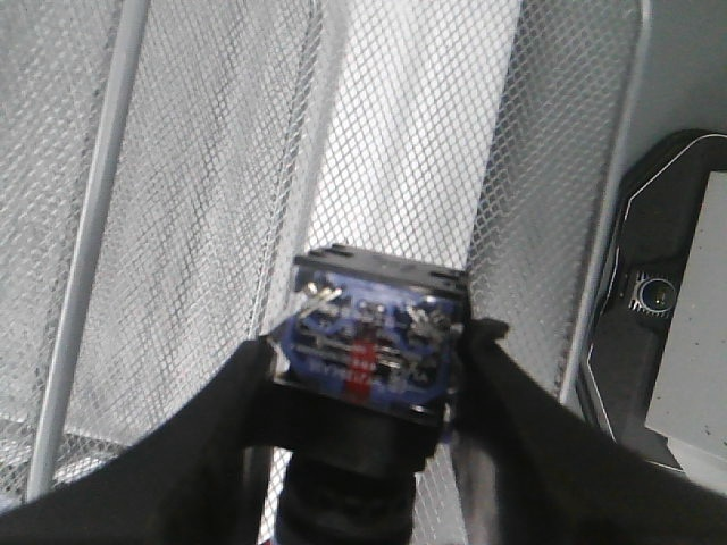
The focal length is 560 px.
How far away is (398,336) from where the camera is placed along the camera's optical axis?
0.105 metres

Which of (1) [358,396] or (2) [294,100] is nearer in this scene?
(1) [358,396]

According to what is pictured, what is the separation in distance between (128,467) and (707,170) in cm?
93.4

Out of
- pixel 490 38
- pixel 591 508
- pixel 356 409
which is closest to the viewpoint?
pixel 591 508

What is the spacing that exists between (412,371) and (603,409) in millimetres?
837

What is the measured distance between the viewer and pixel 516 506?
0.079m

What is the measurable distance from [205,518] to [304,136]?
9.93 inches

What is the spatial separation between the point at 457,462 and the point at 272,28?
10.45 inches

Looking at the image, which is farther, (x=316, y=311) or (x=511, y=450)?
(x=316, y=311)

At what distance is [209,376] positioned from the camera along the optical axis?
0.315 meters

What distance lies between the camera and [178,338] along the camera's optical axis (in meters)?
0.318

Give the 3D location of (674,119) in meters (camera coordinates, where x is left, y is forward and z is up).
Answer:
(-0.463, 0.840, 0.191)

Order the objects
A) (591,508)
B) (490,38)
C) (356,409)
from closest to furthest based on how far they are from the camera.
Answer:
(591,508) → (356,409) → (490,38)

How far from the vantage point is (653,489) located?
6.7cm

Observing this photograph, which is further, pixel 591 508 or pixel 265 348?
pixel 265 348

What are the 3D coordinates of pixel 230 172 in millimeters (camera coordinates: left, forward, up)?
(74, 309, 42)

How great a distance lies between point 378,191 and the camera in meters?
0.305

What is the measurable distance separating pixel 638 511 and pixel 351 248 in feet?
0.261

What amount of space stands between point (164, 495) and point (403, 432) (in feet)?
0.164

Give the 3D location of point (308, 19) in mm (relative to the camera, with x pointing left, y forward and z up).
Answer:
(30, 304, 124)

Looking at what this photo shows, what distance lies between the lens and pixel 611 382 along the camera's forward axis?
2.747 ft

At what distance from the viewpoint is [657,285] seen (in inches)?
32.62

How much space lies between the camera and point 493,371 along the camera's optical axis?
0.098 meters
